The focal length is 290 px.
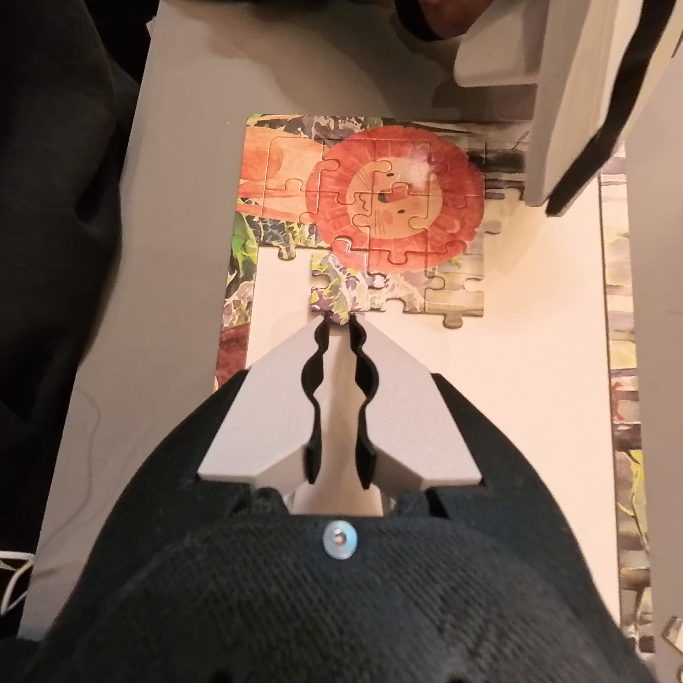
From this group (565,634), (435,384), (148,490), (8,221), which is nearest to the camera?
(565,634)

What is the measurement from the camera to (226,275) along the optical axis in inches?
6.39

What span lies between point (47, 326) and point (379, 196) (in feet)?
0.606

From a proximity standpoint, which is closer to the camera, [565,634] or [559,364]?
[565,634]

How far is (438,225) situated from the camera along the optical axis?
0.527ft

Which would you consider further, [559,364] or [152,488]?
[559,364]

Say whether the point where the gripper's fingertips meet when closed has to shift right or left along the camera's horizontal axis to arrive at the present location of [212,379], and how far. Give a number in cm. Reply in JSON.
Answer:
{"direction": "left", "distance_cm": 7.0}

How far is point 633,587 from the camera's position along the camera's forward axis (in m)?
0.132

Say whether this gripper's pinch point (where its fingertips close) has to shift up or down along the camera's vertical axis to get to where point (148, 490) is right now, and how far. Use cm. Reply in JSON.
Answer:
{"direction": "down", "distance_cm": 4.6}

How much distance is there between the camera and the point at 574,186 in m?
0.108

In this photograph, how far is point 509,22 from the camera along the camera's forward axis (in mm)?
104

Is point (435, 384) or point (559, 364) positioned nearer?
point (435, 384)

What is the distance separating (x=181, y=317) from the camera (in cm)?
16.0

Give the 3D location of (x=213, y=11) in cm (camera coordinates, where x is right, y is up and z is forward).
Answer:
(-8.3, 21.4, 18.6)

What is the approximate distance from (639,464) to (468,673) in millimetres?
164

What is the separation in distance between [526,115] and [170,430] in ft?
0.877

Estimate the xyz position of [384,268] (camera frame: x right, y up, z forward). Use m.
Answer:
(0.024, 0.041, 0.159)

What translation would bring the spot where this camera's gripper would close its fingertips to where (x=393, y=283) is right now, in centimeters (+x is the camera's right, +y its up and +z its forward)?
(2.9, 1.7, 0.4)

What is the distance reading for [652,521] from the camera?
135mm

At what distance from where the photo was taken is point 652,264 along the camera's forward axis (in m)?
0.152

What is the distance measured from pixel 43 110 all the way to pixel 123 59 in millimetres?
104

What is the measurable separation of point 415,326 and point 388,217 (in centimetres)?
6.4

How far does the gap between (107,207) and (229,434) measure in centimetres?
16.7

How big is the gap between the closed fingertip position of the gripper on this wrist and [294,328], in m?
0.027

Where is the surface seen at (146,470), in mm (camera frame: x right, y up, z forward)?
(-44, -29, 65)

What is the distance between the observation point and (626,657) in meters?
0.041

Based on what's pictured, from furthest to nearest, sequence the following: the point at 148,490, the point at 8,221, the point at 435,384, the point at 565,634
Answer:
the point at 8,221, the point at 435,384, the point at 148,490, the point at 565,634
